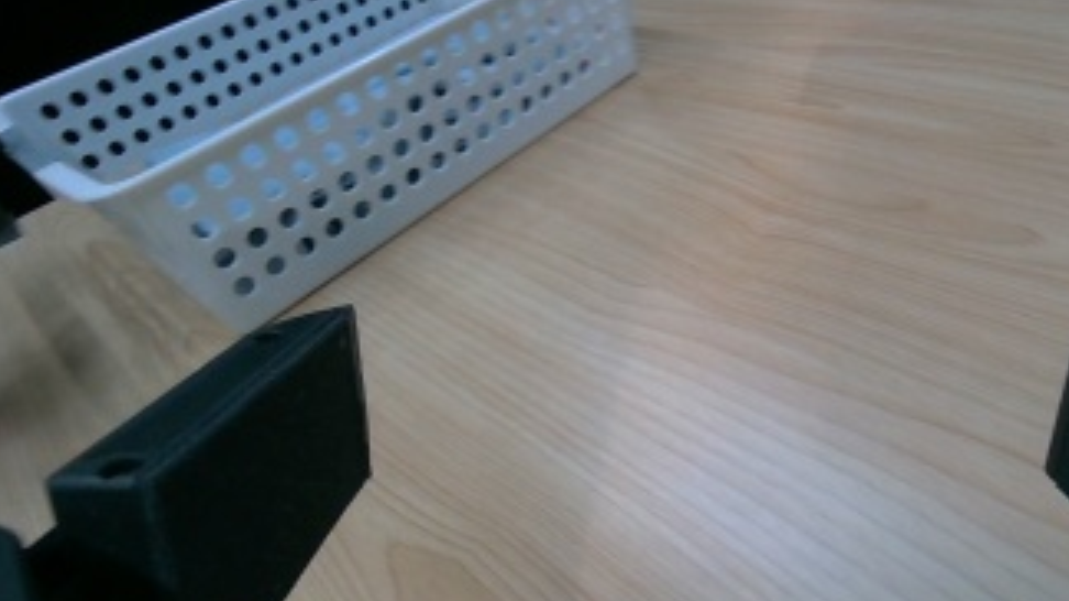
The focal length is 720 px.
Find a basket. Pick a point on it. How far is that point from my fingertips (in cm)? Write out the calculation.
Where the fingertips would meet: pixel (689, 345), depth ~ 11.2 cm
Basket: pixel (344, 90), depth ~ 30.1 cm
Forward = object depth - fingertip depth = 30.1 - 11.2 = 18.9 cm
Right of the fingertips ~ -13.0 cm
Down from the fingertips ~ -9.6 cm
Straight-line distance = sqrt(forward**2 + right**2 + down**2) = sqrt(18.9**2 + (-13.0)**2 + (-9.6)**2) = 24.9 cm
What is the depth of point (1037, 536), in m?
0.179
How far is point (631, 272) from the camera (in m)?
0.292
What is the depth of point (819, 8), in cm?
45.9
